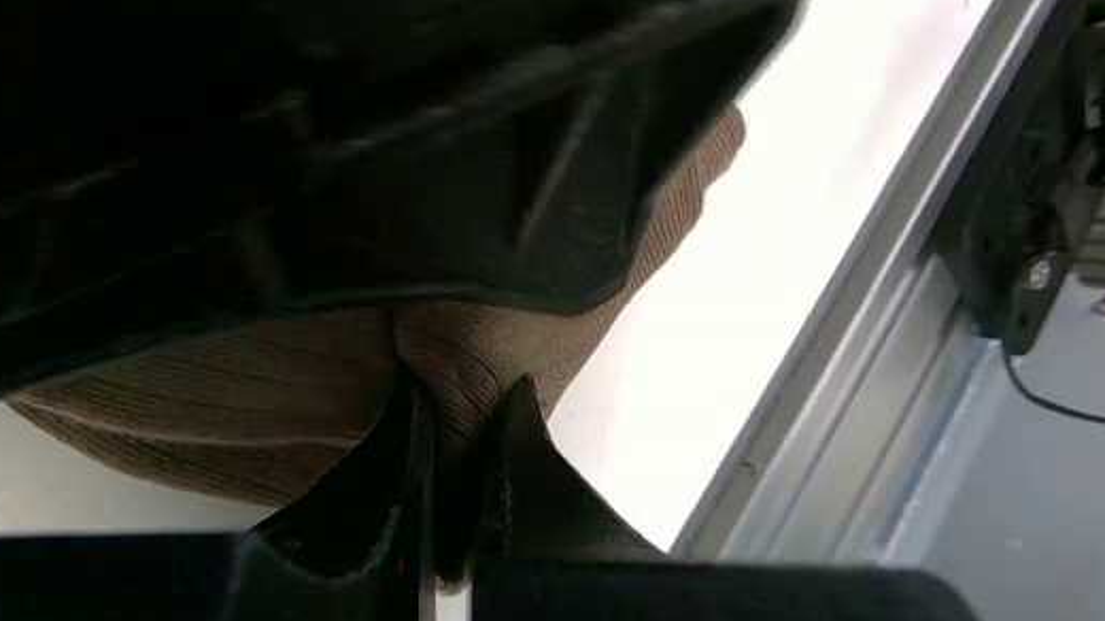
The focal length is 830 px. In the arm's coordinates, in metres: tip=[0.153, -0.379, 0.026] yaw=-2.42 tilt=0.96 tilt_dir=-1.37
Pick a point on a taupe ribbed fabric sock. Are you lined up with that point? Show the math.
Taupe ribbed fabric sock: pixel (245, 413)
Going straight down, the gripper lands at: (424, 374)
Gap right in the picture ≈ -0.040 m
Gap up in the picture ≈ 0.001 m
Picture right, in the arm's axes = (cos(yaw), sin(yaw)) = (cos(-2.42), sin(-2.42)) = (-0.751, -0.661)
Picture up, in the arm's axes = (-sin(yaw), cos(yaw)) = (0.661, -0.751)
Move = gap right * picture right + gap up * picture up = -0.040 * (-0.751, -0.661) + 0.001 * (0.661, -0.751) = (0.031, 0.026) m
Target = tip + move = (0.153, -0.379) + (0.031, 0.026) = (0.184, -0.353) m
Length of the move = sqrt(0.031^2 + 0.026^2) = 0.040 m
Lined up (within 0.02 m)? 0.040 >= 0.02, so no
